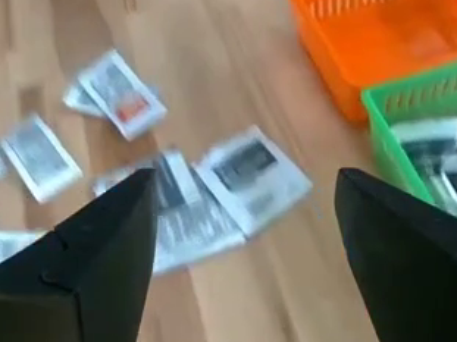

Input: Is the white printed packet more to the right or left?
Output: Left
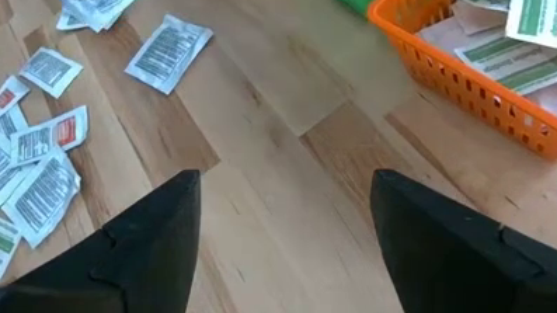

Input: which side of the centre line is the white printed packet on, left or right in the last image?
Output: Left
